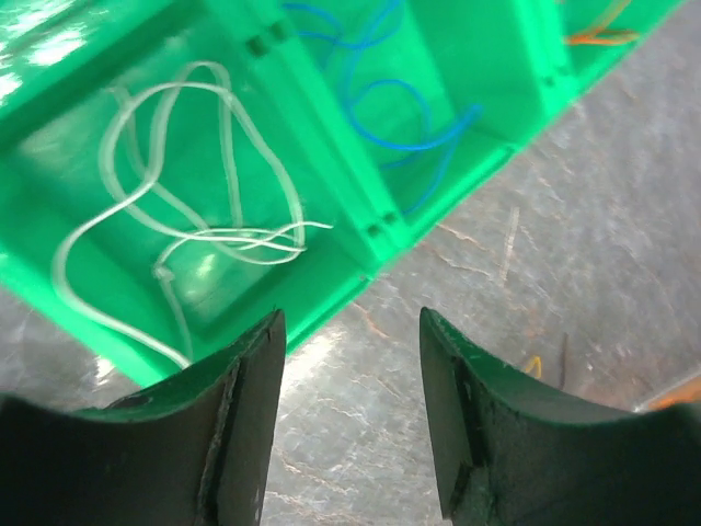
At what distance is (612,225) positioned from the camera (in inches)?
16.41

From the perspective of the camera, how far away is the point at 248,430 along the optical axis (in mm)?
95

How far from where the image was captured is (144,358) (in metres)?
0.167

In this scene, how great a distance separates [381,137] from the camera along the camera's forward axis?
0.874 ft

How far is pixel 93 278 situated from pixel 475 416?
167mm

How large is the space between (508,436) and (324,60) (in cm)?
22.5

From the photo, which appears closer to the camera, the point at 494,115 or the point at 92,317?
the point at 92,317

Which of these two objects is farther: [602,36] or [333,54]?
[602,36]

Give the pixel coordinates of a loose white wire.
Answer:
(219, 175)

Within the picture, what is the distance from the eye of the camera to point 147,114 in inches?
8.07

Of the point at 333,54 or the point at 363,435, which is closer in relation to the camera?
the point at 333,54

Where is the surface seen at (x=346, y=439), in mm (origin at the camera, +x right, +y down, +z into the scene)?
(-9, 141, 343)

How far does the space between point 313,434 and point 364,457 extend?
2.43 inches

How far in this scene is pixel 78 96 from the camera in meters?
0.189

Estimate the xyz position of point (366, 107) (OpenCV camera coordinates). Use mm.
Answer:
(5, -93, 256)

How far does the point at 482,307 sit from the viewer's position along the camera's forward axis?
367 millimetres

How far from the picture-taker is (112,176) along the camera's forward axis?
207 mm

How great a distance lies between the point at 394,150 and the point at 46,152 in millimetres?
185
